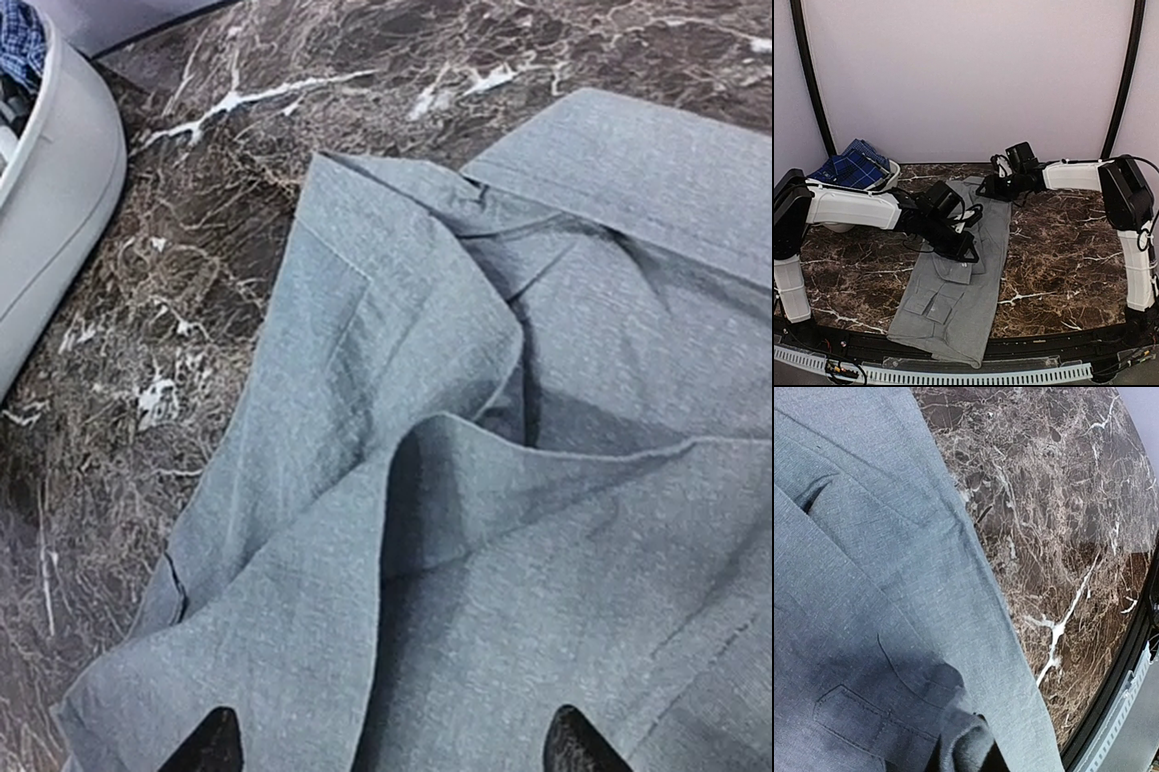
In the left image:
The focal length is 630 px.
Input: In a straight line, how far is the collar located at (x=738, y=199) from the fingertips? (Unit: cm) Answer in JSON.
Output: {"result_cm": 14.3}
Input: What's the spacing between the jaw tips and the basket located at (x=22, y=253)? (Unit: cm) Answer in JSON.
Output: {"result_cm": 32.1}
